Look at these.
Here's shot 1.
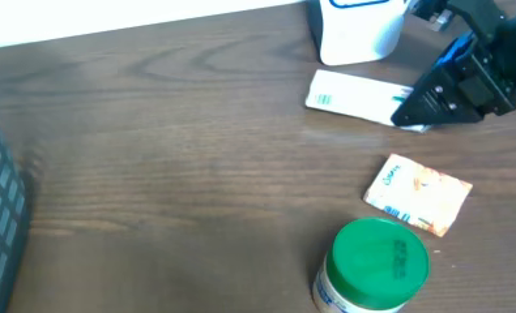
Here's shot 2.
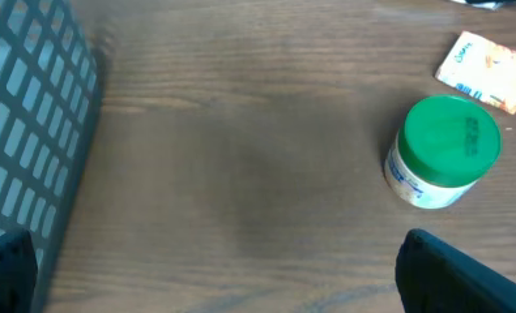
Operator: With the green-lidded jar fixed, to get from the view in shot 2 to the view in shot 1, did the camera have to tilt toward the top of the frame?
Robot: yes
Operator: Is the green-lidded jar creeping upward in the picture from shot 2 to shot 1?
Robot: no
